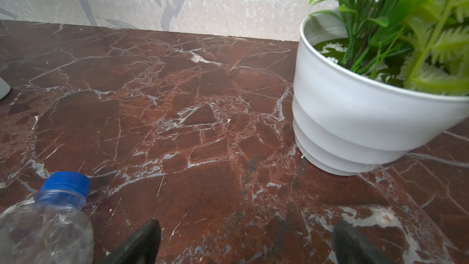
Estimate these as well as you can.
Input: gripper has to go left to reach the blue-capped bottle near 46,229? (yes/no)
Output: Yes.
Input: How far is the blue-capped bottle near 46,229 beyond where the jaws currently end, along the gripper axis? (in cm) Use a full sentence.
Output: The axial distance from the jaws to the blue-capped bottle near 46,229 is 2.1 cm.
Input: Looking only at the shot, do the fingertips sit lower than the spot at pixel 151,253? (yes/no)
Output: No.
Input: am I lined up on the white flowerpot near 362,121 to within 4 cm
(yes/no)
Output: No.
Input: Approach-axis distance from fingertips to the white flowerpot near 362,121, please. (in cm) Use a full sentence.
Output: Ignoring sideways offset, the white flowerpot near 362,121 is ahead of the fingertips along the approach axis by 4.0 cm.
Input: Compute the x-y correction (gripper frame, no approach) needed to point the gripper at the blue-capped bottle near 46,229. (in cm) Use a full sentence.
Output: Aligning the claw with the blue-capped bottle near 46,229 in the gripper frame takes 14.0 cm to the left and 3.0 cm down.
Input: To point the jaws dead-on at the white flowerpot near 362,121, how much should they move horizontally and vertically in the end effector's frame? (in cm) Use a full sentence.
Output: Aligning the claw with the white flowerpot near 362,121 in the gripper's own frame takes 7.7 cm to the right and 4.0 cm up.
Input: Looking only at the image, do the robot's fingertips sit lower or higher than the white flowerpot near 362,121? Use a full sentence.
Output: In the image, the robot's fingertips appear lower than the white flowerpot near 362,121.
